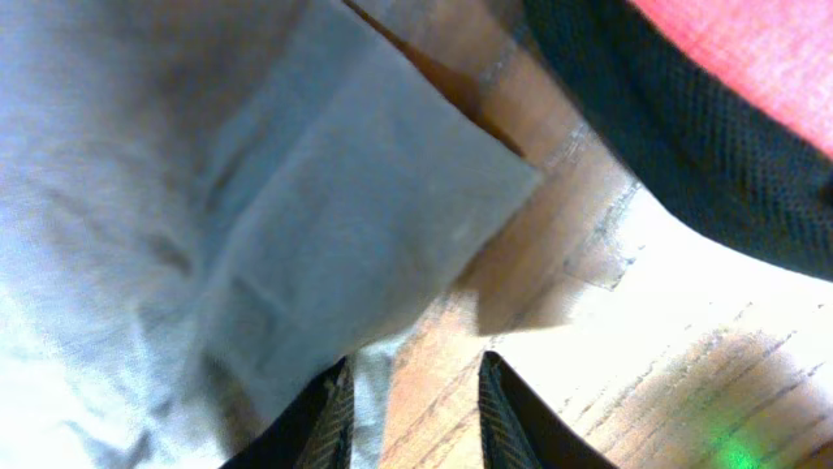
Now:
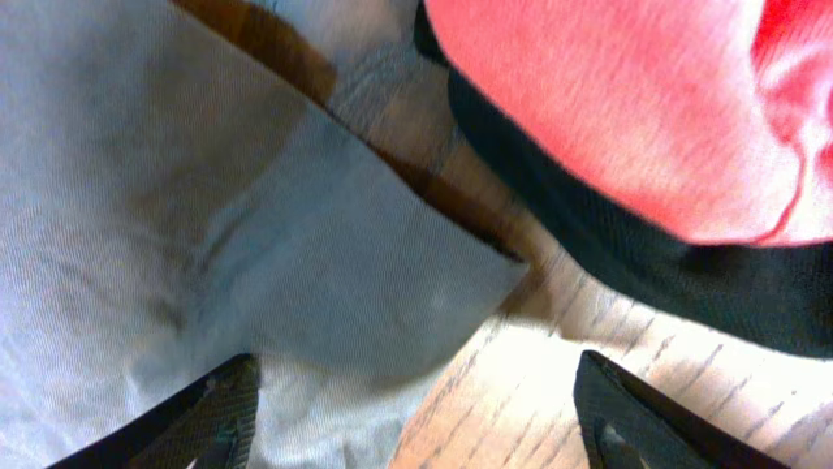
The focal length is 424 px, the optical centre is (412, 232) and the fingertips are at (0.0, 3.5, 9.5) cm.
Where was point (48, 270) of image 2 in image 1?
[31, 193]
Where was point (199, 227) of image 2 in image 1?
[203, 154]
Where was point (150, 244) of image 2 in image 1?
[147, 169]
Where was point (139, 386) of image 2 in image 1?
[146, 327]
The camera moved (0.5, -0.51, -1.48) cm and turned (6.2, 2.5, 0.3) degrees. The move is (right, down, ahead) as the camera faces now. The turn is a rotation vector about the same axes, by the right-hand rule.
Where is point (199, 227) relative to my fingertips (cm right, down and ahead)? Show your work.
Same point in image 1: (203, 154)
Lens distortion: small
With the camera's turn undone = (203, 154) rotated by (-6.2, -2.5, -0.3) degrees = (182, 201)
Parallax in y = 201 - 227 = -26 px
Pixels from centre = 201 - 232 = -31 px
Depth = (focal length * move down - pixels from centre * move ahead) / parallax = (424 * (-0.51) - (-31) * (-1.48)) / (-26) = (-216.24 - 45.88) / (-26) = -262.12 / (-26) = 10.1 cm
Right of the camera = (x - centre x) * depth / focal length = (199 - 412) * 10.1 / 424 = -5.1 cm
Down from the camera = (y - centre y) * depth / focal length = (227 - 232) * 10.1 / 424 = -0.1 cm
Offset = (right, down, depth) - fingertips = (-5.1, -0.1, 10.1) - (0.0, 3.5, 9.5) = (-5.1, -3.6, 0.6) cm
Between the fingers? no
